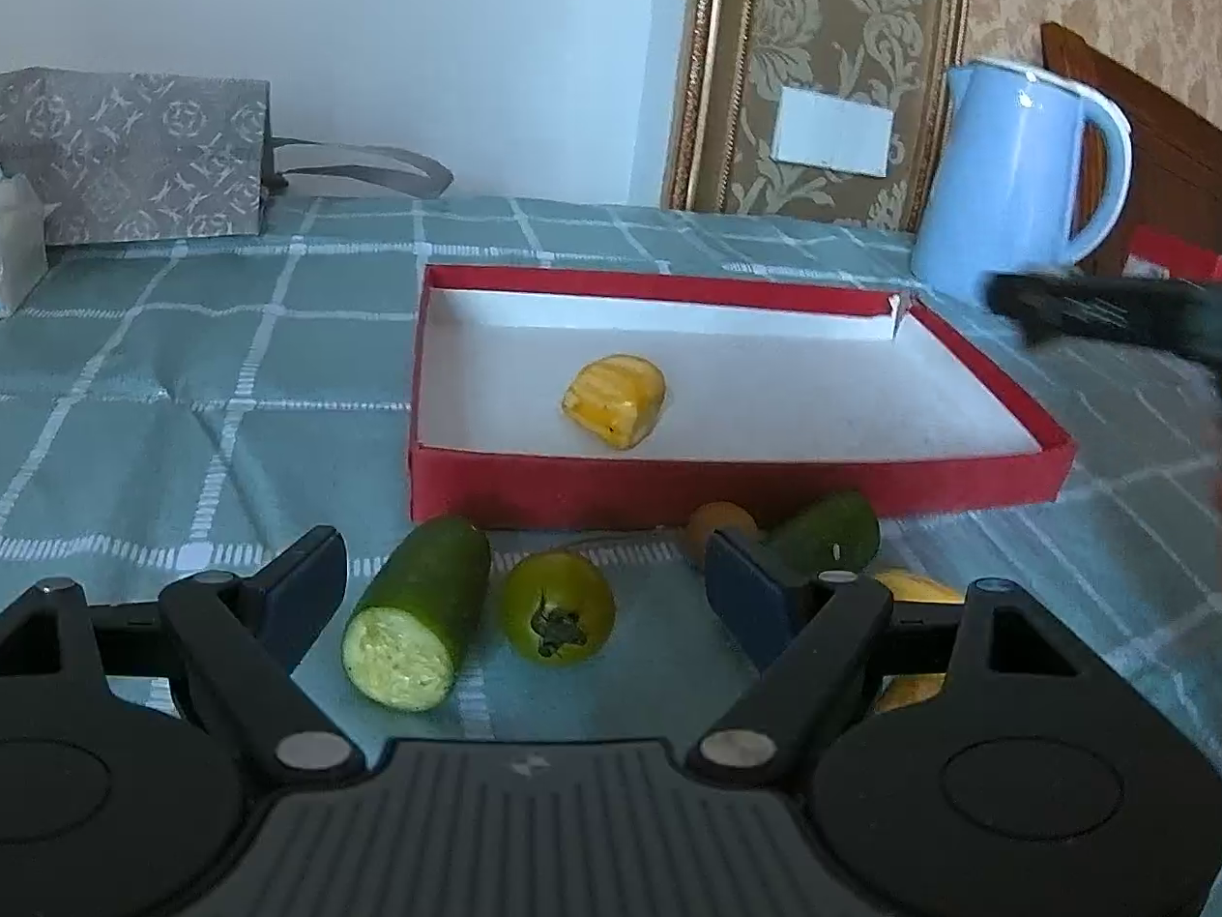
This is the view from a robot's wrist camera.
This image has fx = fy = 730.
A string stretched from the shallow red-rimmed box lid near (800, 390) to the grey patterned bag near (129, 155) would measure 48 centimeters.
Width-wise, the yellow fruit near (612, 399) comes in at 4 centimeters.
The grey patterned bag near (129, 155) sits 46 centimeters from the camera.
As for the yellow fruit near (612, 399) and the shallow red-rimmed box lid near (800, 390), the farther away is the shallow red-rimmed box lid.
